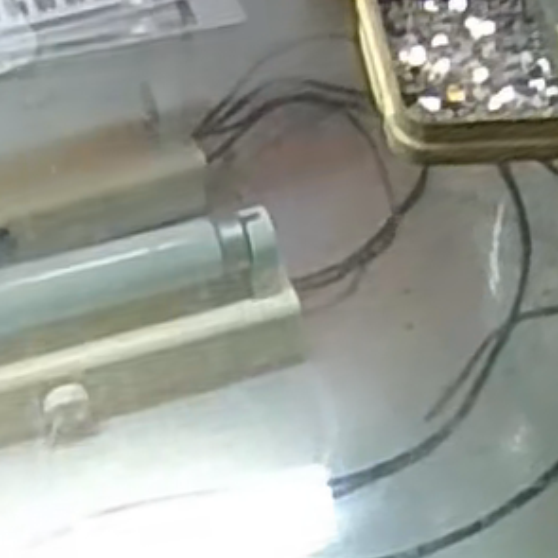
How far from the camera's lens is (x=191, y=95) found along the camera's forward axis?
0.650 metres

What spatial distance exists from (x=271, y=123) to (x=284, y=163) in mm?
25

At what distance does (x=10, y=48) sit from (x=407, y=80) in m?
0.136

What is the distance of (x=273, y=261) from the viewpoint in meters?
0.532

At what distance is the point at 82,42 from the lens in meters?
0.436

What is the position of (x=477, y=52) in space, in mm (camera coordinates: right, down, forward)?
(68, -78, 431)

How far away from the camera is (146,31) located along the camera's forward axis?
44.2 centimetres

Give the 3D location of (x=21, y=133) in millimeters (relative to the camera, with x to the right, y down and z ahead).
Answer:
(-137, -77, 665)

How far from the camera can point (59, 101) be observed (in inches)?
26.49

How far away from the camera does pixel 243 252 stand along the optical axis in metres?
0.522

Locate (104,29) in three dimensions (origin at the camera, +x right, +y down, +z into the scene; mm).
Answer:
(-61, -88, 441)

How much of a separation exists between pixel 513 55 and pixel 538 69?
0.010 m

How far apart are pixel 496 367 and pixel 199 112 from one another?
201 mm

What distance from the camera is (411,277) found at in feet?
1.937

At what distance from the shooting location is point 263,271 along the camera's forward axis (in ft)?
1.751

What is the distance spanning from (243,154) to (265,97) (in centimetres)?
3.2

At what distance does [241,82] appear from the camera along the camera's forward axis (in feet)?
2.131
